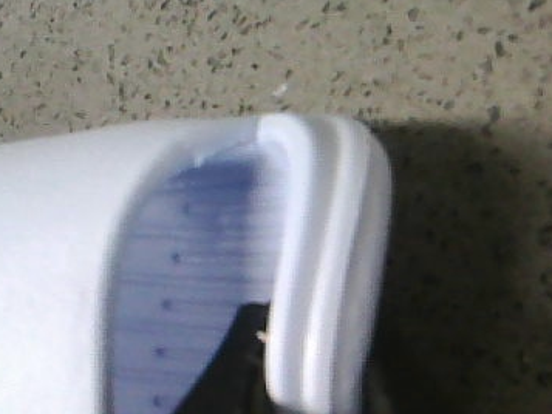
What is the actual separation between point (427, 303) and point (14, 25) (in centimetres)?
16.9

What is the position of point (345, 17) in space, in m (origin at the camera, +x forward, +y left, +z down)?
(0.169, -0.016, -0.043)

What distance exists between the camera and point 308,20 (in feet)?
0.573

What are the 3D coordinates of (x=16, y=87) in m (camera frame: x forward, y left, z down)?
(0.237, 0.080, -0.037)

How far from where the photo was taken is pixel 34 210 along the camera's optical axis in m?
0.182

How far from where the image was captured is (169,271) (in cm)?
16.2

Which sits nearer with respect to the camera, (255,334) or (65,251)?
(255,334)

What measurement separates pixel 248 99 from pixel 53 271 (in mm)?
59

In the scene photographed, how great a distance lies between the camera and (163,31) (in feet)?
0.665

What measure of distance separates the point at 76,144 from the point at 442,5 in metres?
0.095

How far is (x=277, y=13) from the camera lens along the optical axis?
0.592 feet

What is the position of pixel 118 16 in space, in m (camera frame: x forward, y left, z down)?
(0.215, 0.045, -0.054)

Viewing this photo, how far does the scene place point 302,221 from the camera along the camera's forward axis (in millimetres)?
95

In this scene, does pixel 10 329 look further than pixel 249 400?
Yes

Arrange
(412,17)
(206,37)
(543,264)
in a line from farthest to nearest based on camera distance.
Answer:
(206,37) → (412,17) → (543,264)

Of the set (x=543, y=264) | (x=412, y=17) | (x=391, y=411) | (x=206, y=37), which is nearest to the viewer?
(x=391, y=411)

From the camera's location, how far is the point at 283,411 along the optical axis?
0.090 meters

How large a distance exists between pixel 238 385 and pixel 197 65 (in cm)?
11.9

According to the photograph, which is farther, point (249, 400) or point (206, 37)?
point (206, 37)

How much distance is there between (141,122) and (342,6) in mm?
55

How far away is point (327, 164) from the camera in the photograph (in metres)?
0.099

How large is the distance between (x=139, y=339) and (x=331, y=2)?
86 millimetres

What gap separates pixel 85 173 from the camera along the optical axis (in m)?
0.175
